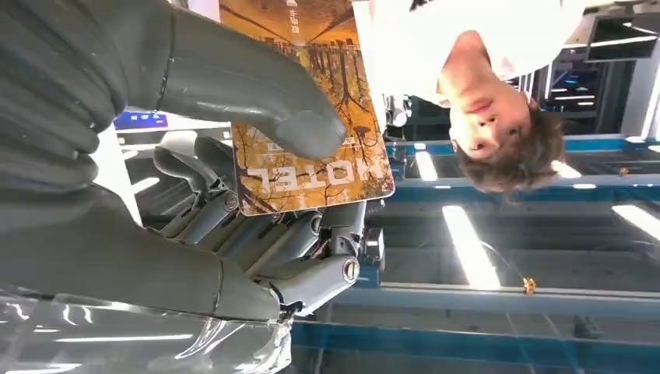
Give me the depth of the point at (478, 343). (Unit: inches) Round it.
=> 79 inches
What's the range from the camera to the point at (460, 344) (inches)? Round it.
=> 79 inches
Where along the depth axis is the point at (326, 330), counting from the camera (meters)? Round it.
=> 2.16 meters
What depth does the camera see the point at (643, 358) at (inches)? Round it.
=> 74 inches
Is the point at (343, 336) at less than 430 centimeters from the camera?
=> Yes
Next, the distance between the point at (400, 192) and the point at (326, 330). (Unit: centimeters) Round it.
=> 214 centimeters
